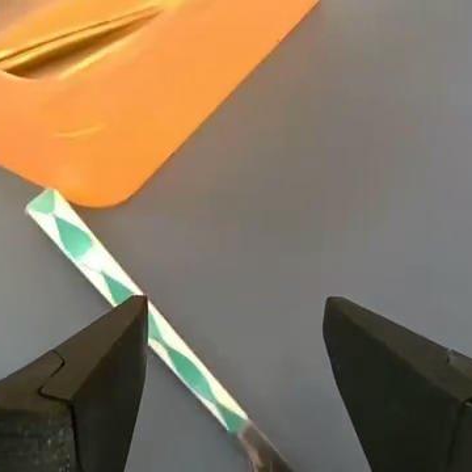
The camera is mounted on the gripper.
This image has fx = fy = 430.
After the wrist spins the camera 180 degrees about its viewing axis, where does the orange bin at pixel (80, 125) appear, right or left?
right
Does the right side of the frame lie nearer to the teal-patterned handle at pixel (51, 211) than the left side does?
no
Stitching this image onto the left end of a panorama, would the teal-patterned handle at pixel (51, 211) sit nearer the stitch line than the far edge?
no
